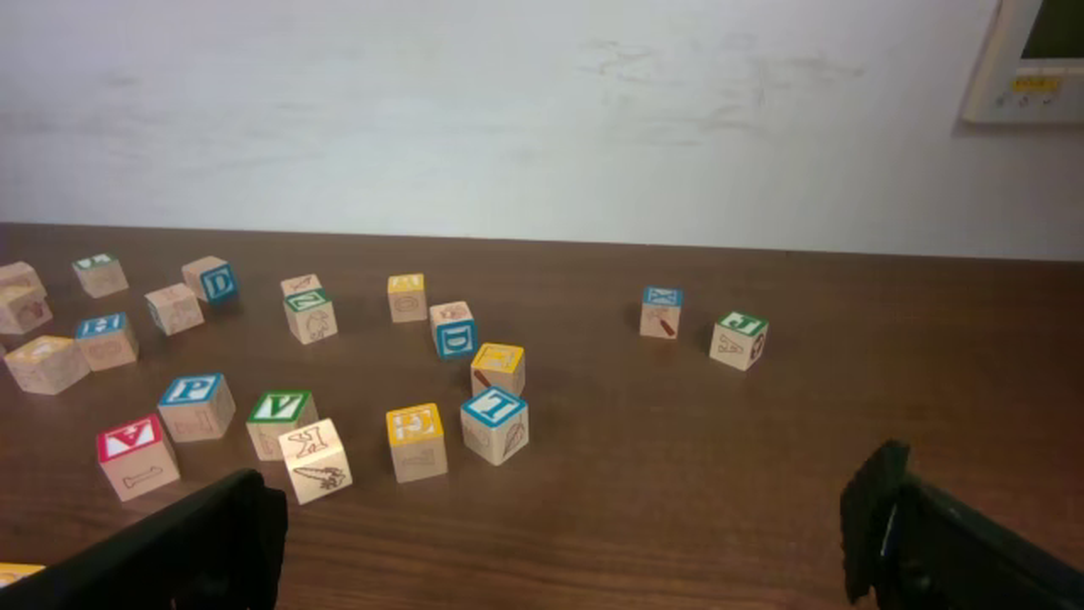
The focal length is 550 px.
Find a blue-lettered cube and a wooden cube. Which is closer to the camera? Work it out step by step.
Blue-lettered cube: pixel (197, 407), depth: about 34.3 cm
Wooden cube: pixel (138, 460), depth: about 30.9 cm
Compare the depths: 30.9 < 34.3
Closer: wooden cube
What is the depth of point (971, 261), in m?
0.590
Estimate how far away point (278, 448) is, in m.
0.336
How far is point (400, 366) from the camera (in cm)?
42.6
